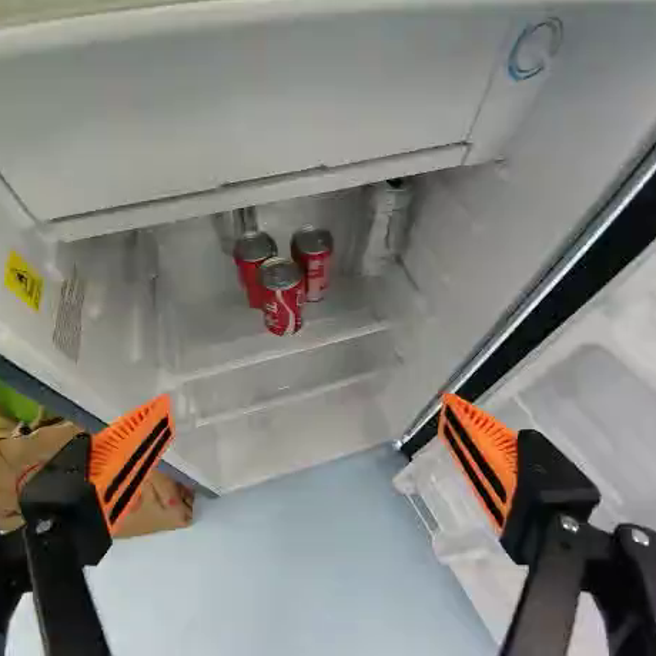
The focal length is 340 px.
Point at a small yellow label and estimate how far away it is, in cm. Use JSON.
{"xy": [24, 278], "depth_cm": 21.8}
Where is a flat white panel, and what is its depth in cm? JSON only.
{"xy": [220, 113], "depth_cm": 20.3}
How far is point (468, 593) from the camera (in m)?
0.622
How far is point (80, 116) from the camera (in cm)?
18.1
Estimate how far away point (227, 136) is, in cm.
21.7
